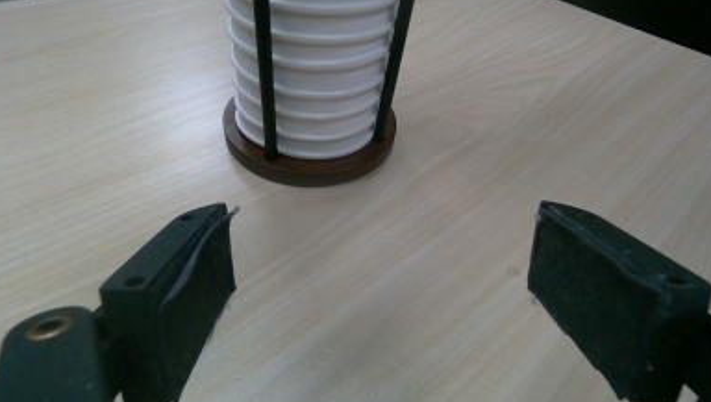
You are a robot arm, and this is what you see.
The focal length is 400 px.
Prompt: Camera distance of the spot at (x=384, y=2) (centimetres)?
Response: 17.4 cm, roughly.

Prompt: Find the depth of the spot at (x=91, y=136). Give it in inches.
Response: Looks like 9.2 in.

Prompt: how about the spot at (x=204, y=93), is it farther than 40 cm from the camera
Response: Nope.

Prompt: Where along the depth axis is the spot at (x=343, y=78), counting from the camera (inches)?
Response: Close to 7.5 in.

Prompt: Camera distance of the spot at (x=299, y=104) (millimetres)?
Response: 196 mm.

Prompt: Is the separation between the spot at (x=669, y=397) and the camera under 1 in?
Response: Nope.

